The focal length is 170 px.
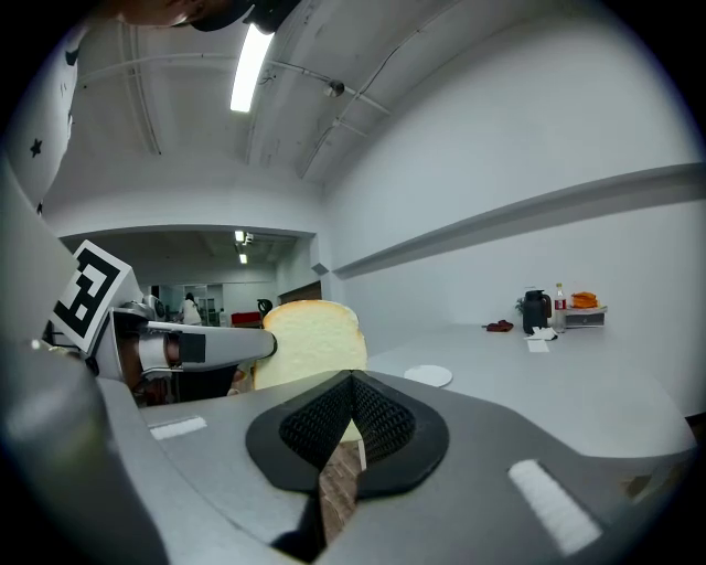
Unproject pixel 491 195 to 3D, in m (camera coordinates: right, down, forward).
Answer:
(0.823, -0.523, 0.761)

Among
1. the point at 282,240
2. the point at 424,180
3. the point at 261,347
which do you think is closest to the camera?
the point at 261,347

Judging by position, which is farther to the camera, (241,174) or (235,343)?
(241,174)

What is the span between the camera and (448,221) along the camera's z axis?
39.80 inches

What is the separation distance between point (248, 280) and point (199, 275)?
183.6 cm

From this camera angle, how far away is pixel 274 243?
15.064ft

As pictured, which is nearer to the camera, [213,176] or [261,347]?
[261,347]

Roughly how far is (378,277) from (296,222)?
4.724 feet

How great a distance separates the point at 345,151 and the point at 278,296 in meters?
5.233

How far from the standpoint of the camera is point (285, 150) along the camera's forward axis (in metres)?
1.924

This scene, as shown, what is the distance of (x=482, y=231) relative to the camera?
0.932 metres

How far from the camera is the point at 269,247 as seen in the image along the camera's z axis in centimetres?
493.9

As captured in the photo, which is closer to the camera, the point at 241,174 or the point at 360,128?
the point at 360,128

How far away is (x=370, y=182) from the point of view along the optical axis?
1642 millimetres

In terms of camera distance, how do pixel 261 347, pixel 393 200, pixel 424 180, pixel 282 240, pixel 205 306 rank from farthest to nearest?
pixel 205 306 > pixel 282 240 > pixel 393 200 > pixel 424 180 > pixel 261 347

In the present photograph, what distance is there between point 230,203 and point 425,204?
2.303 meters

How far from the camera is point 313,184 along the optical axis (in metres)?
2.451

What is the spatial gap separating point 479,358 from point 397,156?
1677 millimetres

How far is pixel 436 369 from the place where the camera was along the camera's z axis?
0.492 m

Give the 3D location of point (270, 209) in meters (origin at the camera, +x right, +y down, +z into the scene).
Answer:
(-1.150, -1.029, 2.061)

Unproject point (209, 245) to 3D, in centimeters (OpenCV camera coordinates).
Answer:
(-475.7, -124.3, 439.7)

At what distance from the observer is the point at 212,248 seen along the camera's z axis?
4.693 m

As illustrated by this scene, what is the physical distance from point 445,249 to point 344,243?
125.4cm
